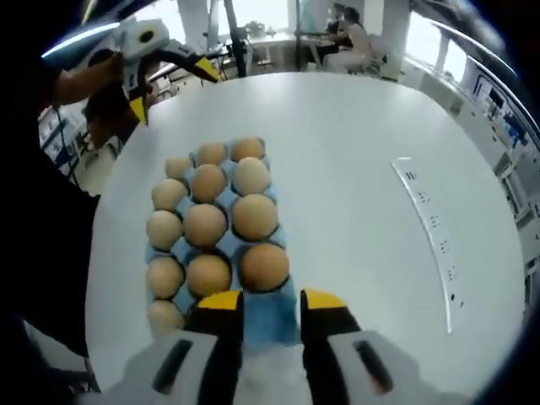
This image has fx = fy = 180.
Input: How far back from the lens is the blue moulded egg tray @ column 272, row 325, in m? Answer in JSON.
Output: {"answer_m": 0.119}
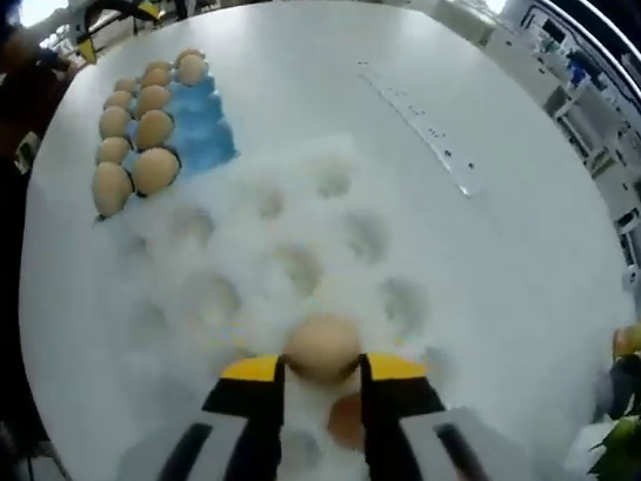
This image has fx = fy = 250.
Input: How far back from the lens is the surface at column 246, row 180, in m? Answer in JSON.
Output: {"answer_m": 0.162}
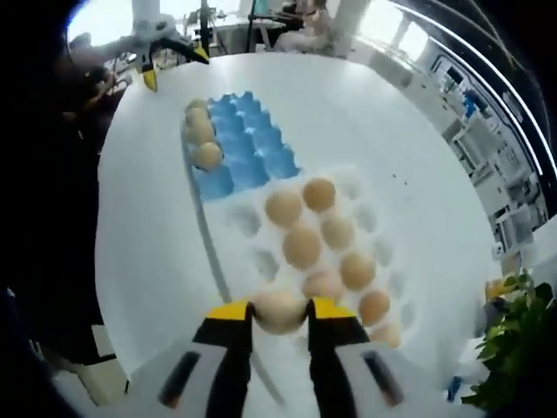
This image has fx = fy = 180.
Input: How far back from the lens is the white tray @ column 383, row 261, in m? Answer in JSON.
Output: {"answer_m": 0.217}
